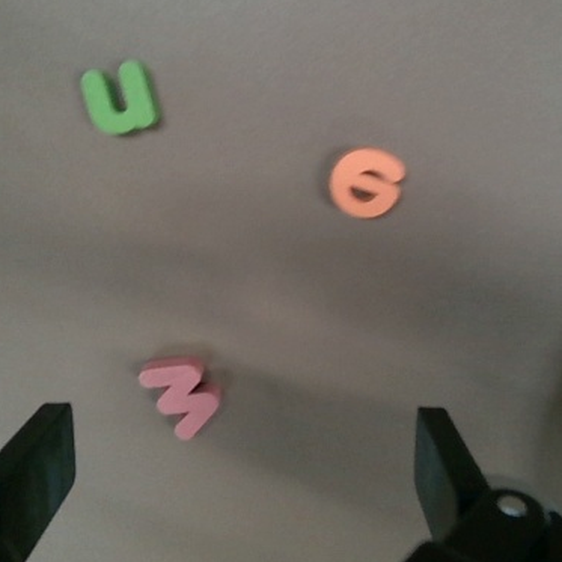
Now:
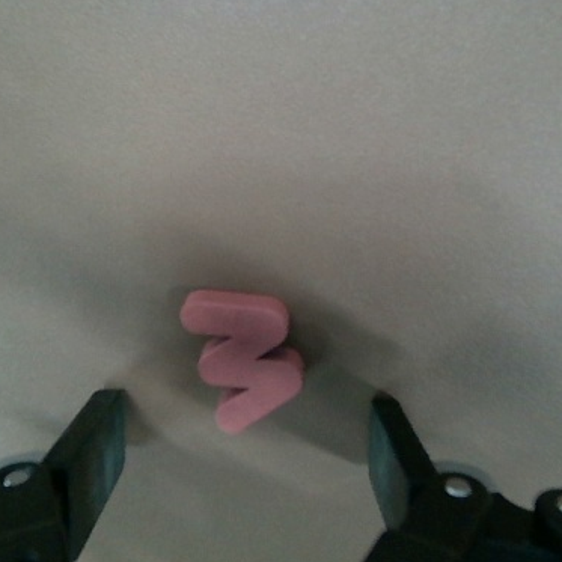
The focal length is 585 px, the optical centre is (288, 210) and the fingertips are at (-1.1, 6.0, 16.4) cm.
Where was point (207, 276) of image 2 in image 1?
[147, 353]
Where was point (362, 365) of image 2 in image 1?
[256, 385]
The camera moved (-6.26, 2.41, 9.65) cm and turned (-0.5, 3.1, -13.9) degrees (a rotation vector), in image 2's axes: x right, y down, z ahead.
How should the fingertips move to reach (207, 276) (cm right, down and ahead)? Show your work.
Same point in image 1: (147, 353)
Lens distortion: small
Corrected for the turn = (147, 353) rotated by (0.5, -3.1, 13.9) degrees = (83, 307)
Shift in x = 83 − 207 = -124 px
Pixels from centre = 83 − 288 = -205 px
Depth = (focal length × move right − pixels from centre × move ahead) / shift = (585 × (-6.26) − (-205) × 9.65) / (-124) = (-3662.1 − (-1978.25)) / (-124) = -1683.85 / (-124) = 13.6 cm
Right of the camera = (x − centre x) × depth / focal length = (207 − 288) × 13.6 / 585 = -1.9 cm
Down from the camera = (y − centre y) × depth / focal length = (276 − 210) × 13.6 / 585 = 1.5 cm
Offset = (right, down, depth) − fingertips = (-1.9, 1.5, 13.6) − (-1.1, 6.0, 16.4) = (-0.8, -4.5, -2.8) cm
Is that point where the fingertips would close? no
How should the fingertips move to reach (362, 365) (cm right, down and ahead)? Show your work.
Same point in image 1: (256, 385)
Lens distortion: small
Corrected for the turn = (256, 385) rotated by (0.5, -3.1, 13.9) degrees = (184, 364)
Shift in x = 184 − 362 = -178 px
Pixels from centre = 184 − 288 = -104 px
Depth = (focal length × move right − pixels from centre × move ahead) / shift = (585 × (-6.26) − (-104) × 9.65) / (-178) = (-3662.1 − (-1003.6)) / (-178) = -2658.5 / (-178) = 14.9 cm
Right of the camera = (x − centre x) × depth / focal length = (362 − 288) × 14.9 / 585 = 1.9 cm
Down from the camera = (y − centre y) × depth / focal length = (365 − 210) × 14.9 / 585 = 3.9 cm
Offset = (right, down, depth) − fingertips = (1.9, 3.9, 14.9) − (-1.1, 6.0, 16.4) = (3.0, -2.1, -1.5) cm
Is that point where the fingertips would close? no
